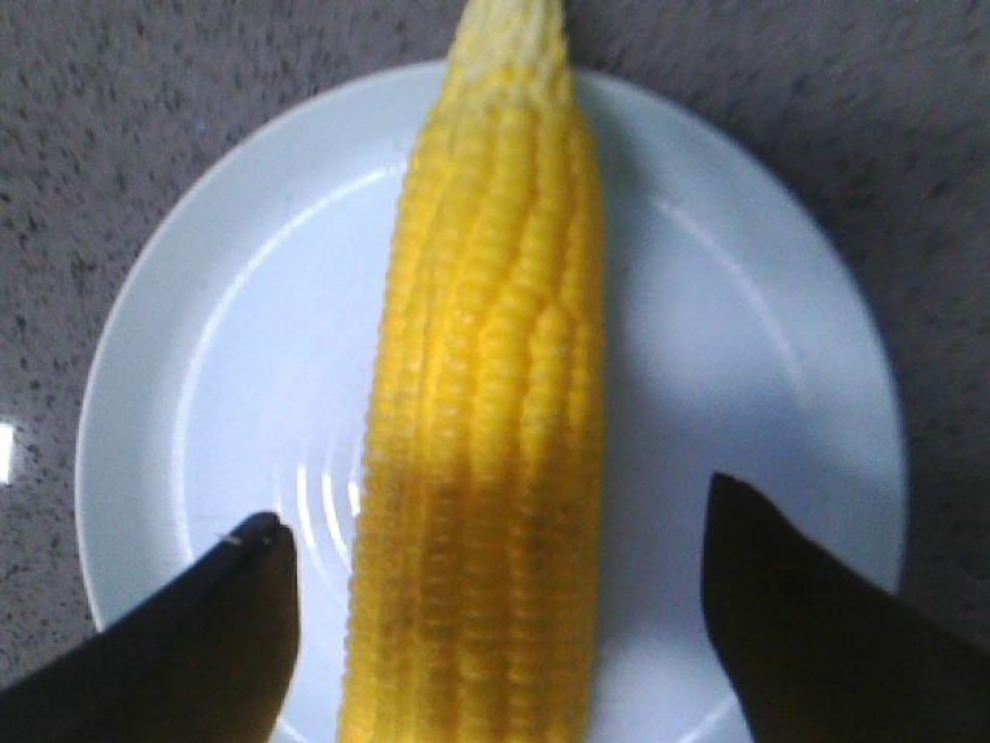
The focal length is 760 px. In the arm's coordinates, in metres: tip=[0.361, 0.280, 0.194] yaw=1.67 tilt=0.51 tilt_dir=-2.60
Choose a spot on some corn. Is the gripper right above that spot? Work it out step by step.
Corn: at (475, 579)
Going straight down, the gripper lands at: (524, 551)
Error right in the image ≈ -0.007 m
Error up in the image ≈ -0.004 m
Image right, in the arm's axes = (cos(yaw), sin(yaw)) = (cos(1.67), sin(1.67)) = (-0.099, 0.995)
Image up, in the arm's axes = (-sin(yaw), cos(yaw)) = (-0.995, -0.099)
Move = error right × image right + error up × image up = -0.007 × (-0.099, 0.995) + (-0.004) × (-0.995, -0.099) = (0.005, -0.007) m
Target = tip + move = (0.361, 0.280) + (0.005, -0.007) = (0.366, 0.273) m
Length of the move = √(0.005² + (-0.007)²) = 0.009 m
Lined up (within 0.02 m)? 0.009 < 0.02, so yes
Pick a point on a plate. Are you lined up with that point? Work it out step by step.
Plate: at (228, 387)
Going straight down, the gripper lands at: (524, 551)
Error right in the image ≈ -0.084 m
Error up in the image ≈ 0.032 m
Image right, in the arm's axes = (cos(yaw), sin(yaw)) = (cos(1.67), sin(1.67)) = (-0.099, 0.995)
Image up, in the arm's axes = (-sin(yaw), cos(yaw)) = (-0.995, -0.099)
Move = error right × image right + error up × image up = -0.084 × (-0.099, 0.995) + 0.032 × (-0.995, -0.099) = (-0.024, -0.087) m
Target = tip + move = (0.361, 0.280) + (-0.024, -0.087) = (0.337, 0.193) m
Length of the move = √((-0.024)² + (-0.087)²) = 0.090 m
Lined up (within 0.02 m)? 0.090 ≥ 0.02, so no
